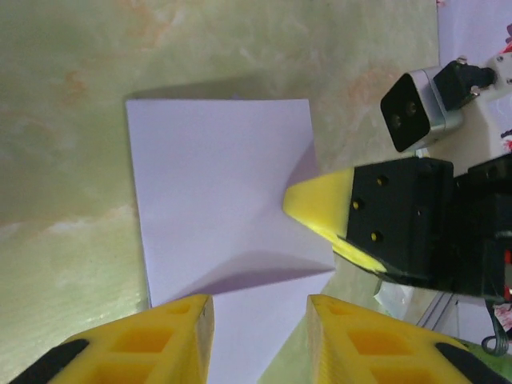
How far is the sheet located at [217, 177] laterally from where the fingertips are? Just about 0.9 inches left.
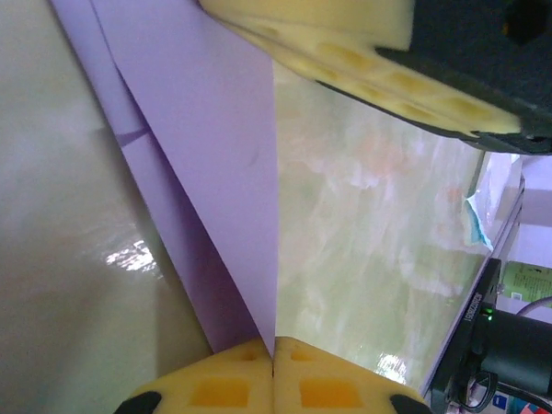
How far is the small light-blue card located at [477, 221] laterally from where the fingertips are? Just about 6.6 inches right.
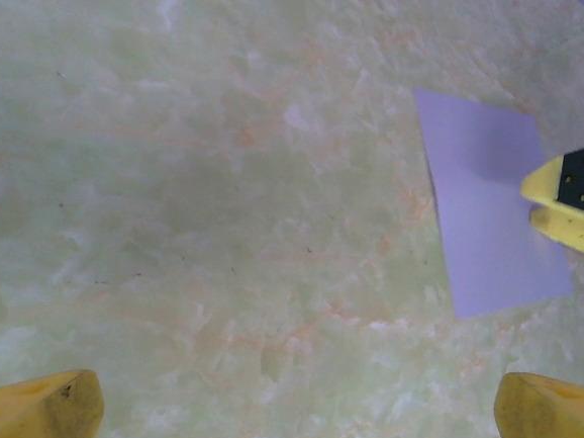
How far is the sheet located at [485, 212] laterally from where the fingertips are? Just about 6.6 inches right.
